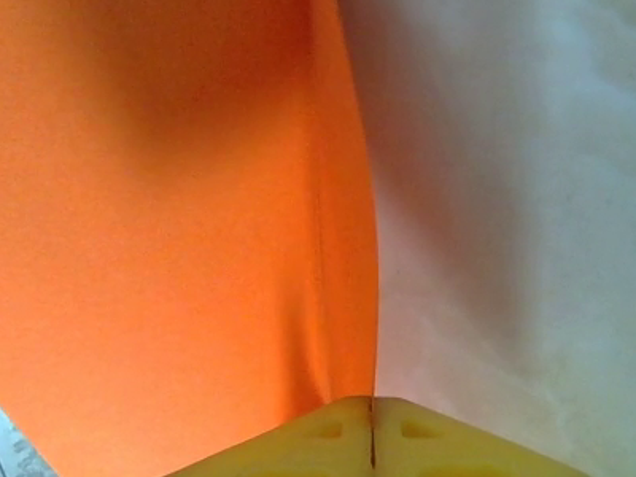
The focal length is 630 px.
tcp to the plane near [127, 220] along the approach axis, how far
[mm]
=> It's 24 mm.
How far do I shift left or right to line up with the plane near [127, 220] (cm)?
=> Roughly 4.1 cm to the left.
